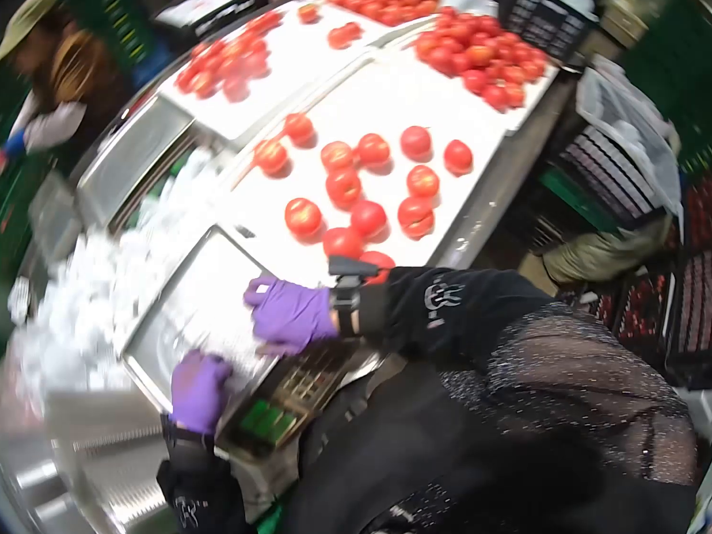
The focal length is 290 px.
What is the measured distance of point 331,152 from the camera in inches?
21.35

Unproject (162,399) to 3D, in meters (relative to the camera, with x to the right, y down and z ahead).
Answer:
(-0.339, 0.226, 0.387)

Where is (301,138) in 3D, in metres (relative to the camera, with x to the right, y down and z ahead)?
(-0.115, -0.265, 0.562)

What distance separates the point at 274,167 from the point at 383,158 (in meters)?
0.216

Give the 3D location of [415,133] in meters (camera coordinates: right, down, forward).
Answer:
(0.119, -0.278, 0.554)

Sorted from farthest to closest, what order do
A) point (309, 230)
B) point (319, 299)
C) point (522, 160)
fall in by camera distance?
point (522, 160) > point (309, 230) > point (319, 299)

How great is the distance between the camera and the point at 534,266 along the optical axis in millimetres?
1386

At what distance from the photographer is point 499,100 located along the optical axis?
61.9cm

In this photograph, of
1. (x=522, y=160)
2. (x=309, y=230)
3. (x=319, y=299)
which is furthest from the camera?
(x=522, y=160)

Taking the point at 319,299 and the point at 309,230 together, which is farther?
the point at 309,230

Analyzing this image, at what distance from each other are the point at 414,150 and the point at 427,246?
0.680 feet

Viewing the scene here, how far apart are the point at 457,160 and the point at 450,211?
110 mm

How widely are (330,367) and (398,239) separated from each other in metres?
0.265

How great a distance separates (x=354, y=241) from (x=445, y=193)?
0.226m

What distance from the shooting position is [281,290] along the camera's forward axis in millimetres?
353

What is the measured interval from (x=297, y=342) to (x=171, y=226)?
39.1cm

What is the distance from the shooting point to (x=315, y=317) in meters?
0.349

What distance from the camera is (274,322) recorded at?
0.347 metres

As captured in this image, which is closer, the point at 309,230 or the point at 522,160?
the point at 309,230

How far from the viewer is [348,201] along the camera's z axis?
52.2 cm

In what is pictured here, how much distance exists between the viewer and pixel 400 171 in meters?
0.596

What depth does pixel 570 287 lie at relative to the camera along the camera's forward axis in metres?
1.223
